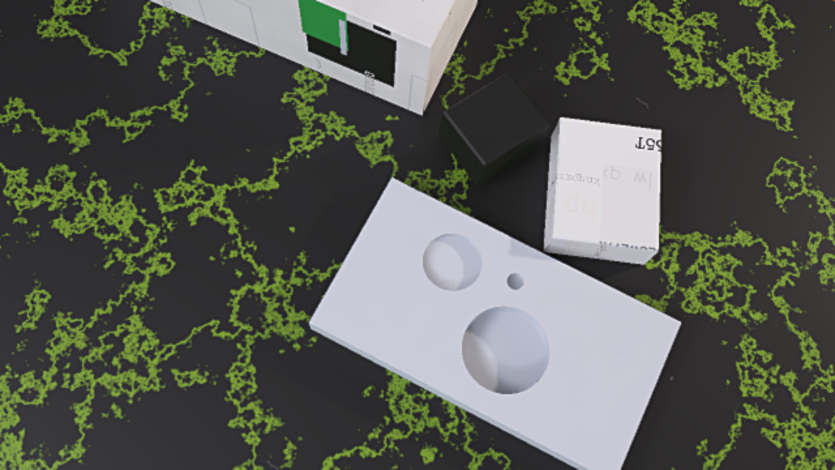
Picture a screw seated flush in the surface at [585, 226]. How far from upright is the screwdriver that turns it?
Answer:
0 degrees
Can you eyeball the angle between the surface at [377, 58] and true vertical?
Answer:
0 degrees
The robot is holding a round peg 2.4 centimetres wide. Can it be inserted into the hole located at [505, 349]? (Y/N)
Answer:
Y
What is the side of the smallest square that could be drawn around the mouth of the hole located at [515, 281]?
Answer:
0.8 centimetres
